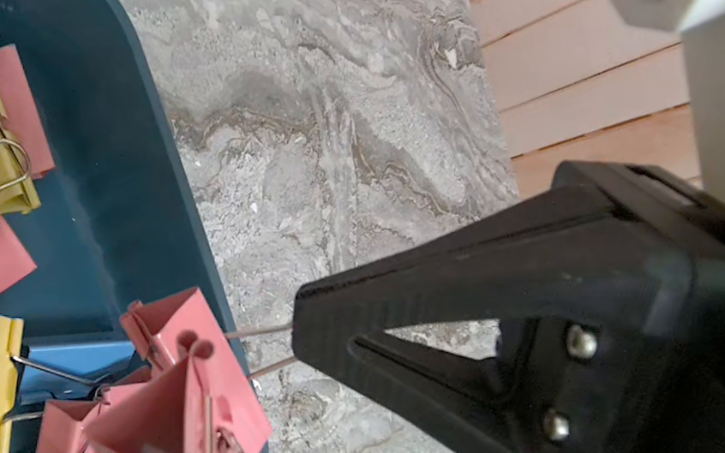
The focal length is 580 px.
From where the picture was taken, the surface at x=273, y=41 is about 385 millimetres away.
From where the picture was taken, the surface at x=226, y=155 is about 332 millimetres away.
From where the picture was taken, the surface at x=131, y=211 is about 231 millimetres away.
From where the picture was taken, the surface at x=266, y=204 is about 353 millimetres away.
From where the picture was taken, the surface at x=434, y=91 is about 553 millimetres away.
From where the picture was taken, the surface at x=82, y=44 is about 212 millimetres away.
